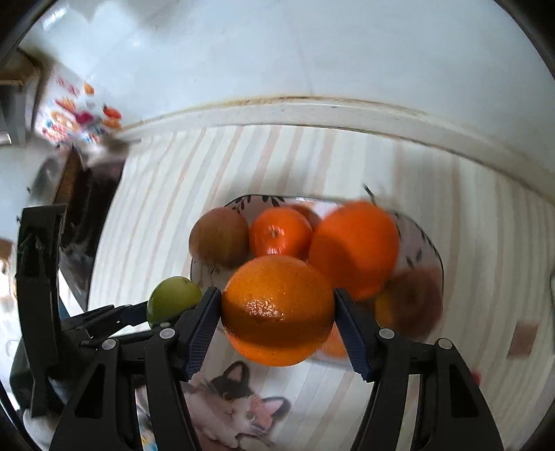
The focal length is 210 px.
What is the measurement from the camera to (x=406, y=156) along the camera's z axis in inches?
8.93

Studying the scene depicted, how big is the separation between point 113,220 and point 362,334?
51.6 centimetres

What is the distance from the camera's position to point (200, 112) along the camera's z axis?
1.000ft

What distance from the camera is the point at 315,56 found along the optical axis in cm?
16.8

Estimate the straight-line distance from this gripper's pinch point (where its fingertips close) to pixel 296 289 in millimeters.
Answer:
34

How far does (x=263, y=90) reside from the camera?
0.247m

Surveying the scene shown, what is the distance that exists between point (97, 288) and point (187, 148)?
377mm

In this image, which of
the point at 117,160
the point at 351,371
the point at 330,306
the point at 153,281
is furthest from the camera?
the point at 117,160

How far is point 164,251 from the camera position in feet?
1.011

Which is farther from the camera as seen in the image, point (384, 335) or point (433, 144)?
point (433, 144)

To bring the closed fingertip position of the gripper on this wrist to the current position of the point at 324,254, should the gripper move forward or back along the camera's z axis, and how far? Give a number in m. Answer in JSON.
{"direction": "forward", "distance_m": 0.030}

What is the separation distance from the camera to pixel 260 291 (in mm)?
98

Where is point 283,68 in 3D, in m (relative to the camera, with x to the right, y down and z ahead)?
(0.009, -0.199, 0.198)

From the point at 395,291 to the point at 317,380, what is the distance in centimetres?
13.8

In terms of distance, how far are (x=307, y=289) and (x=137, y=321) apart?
16.8 cm

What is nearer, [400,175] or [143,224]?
[400,175]

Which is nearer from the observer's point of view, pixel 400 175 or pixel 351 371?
pixel 351 371

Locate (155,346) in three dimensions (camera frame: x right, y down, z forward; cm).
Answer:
(-4.4, 4.1, 6.2)

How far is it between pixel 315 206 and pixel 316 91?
0.153 m

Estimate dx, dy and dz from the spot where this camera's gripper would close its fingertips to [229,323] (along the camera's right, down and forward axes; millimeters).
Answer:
(-25, 8, -27)

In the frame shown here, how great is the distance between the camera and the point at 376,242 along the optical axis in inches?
5.67

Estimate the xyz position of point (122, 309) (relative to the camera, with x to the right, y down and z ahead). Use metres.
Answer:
(-0.140, 0.067, 0.150)

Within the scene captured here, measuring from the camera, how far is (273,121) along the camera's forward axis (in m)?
0.293

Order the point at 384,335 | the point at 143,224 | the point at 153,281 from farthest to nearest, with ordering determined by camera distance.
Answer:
1. the point at 143,224
2. the point at 153,281
3. the point at 384,335

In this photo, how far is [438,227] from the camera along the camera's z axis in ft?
0.647

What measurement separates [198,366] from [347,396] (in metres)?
0.205

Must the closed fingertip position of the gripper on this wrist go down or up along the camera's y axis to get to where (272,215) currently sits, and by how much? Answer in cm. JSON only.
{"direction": "up", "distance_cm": 5.6}
